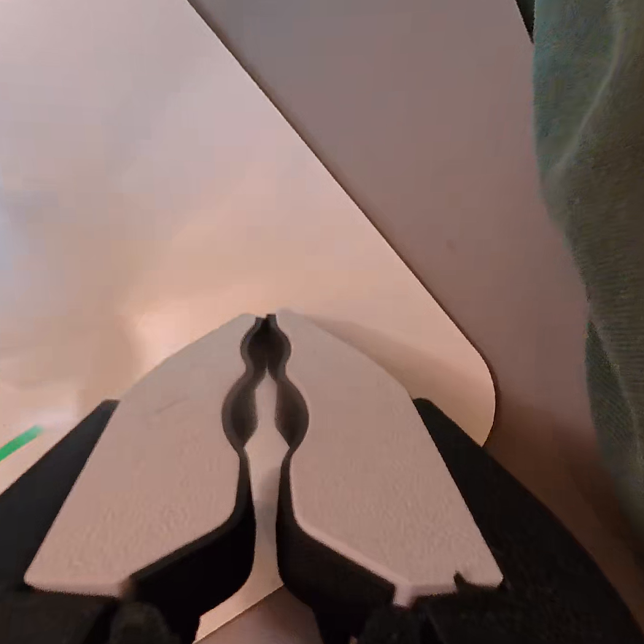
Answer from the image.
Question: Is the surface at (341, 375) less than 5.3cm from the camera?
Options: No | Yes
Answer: No

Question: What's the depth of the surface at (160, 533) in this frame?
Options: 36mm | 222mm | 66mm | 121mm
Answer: 66mm

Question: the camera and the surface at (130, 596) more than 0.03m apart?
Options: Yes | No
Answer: Yes

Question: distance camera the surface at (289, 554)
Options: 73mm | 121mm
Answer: 73mm

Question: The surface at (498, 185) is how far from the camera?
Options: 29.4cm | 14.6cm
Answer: 14.6cm

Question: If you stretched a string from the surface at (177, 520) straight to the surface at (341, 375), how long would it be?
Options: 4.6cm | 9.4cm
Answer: 4.6cm

